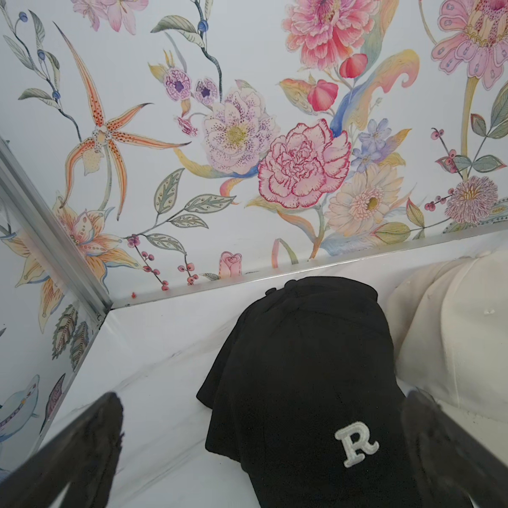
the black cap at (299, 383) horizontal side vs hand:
right
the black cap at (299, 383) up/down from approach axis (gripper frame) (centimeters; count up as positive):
-10.5
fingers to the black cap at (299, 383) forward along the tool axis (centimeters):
9.4
